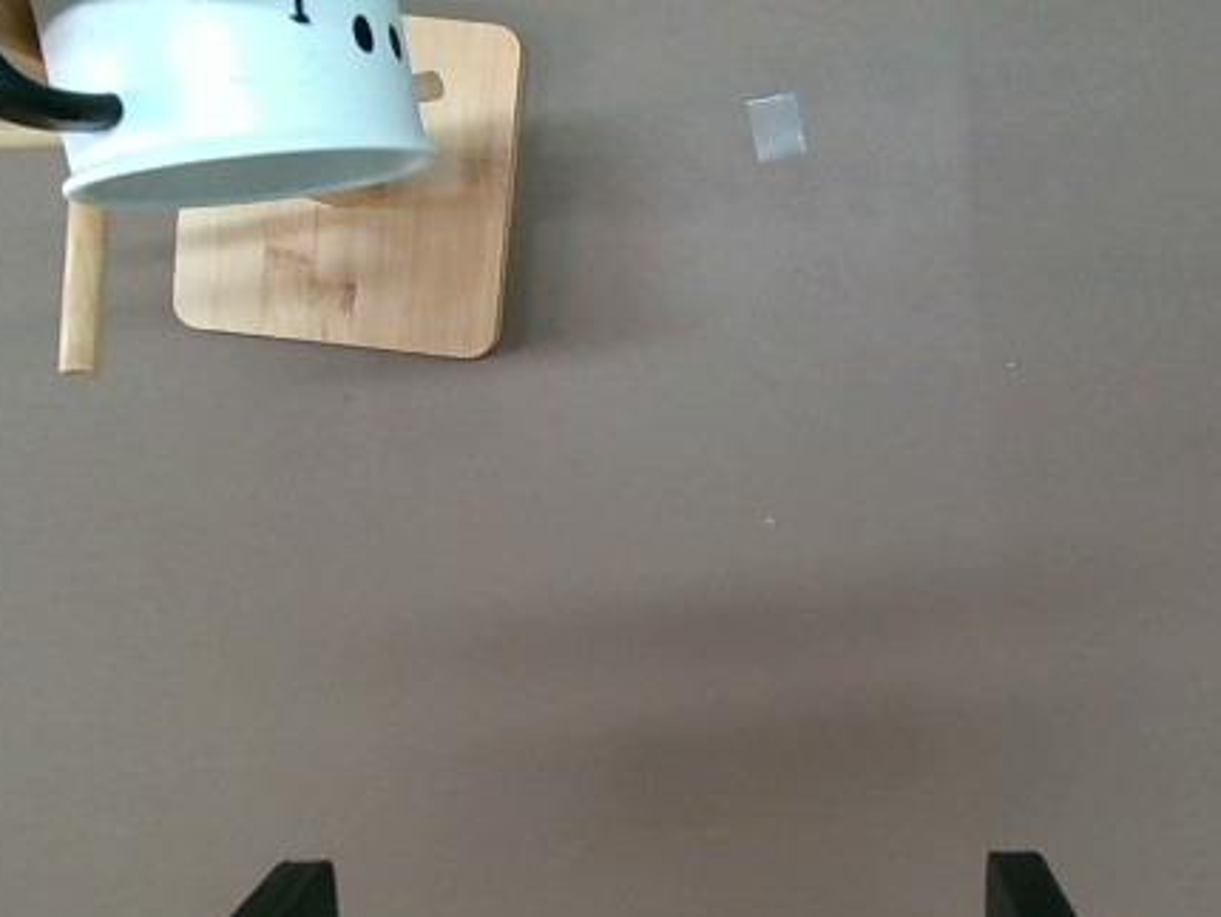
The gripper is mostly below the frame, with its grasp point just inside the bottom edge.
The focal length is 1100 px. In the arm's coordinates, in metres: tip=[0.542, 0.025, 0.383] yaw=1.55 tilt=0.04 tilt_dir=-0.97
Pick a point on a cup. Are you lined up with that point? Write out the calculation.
Cup: at (222, 15)
Where the gripper would land: (747, 502)
Offset right in the picture ≈ -0.111 m
Offset up in the picture ≈ 0.159 m
Picture right, in the arm's axes = (cos(yaw), sin(yaw)) = (cos(1.55), sin(1.55)) = (0.021, 1.000)
Picture up, in the arm's axes = (-sin(yaw), cos(yaw)) = (-1.000, 0.021)
Move = offset right × picture right + offset up × picture up = -0.111 × (0.021, 1.000) + 0.159 × (-1.000, 0.021) = (-0.161, -0.108) m
Target = tip + move = (0.542, 0.025) + (-0.161, -0.108) = (0.381, -0.083) m
Distance to move = √((-0.161)² + (-0.108)²) = 0.194 m
Lined up (within 0.02 m)? 0.194 ≥ 0.02, so no
